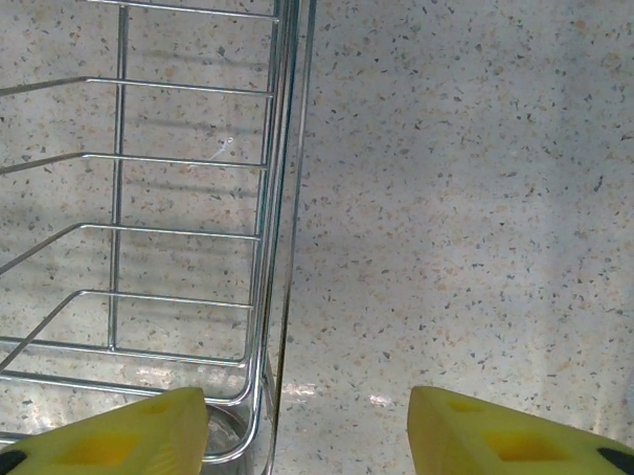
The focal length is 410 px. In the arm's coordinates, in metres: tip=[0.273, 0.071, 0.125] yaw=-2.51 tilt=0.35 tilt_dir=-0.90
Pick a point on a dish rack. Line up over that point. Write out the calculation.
Dish rack: at (105, 306)
Going straight down, the gripper lands at: (308, 298)
Offset right in the picture ≈ -0.106 m
Offset up in the picture ≈ -0.003 m
Picture right, in the arm's axes = (cos(yaw), sin(yaw)) = (cos(-2.51), sin(-2.51)) = (-0.807, -0.590)
Picture up, in the arm's axes = (-sin(yaw), cos(yaw)) = (0.590, -0.807)
Move = offset right * picture right + offset up * picture up = -0.106 * (-0.807, -0.590) + (-0.003) * (0.590, -0.807) = (0.084, 0.065) m
Goal = tip + move = (0.273, 0.071) + (0.084, 0.065) = (0.357, 0.136) m
Length of the move = sqrt(0.084^2 + 0.065^2) = 0.106 m
Lined up before the move (within 0.02 m)? 0.106 >= 0.02, so no
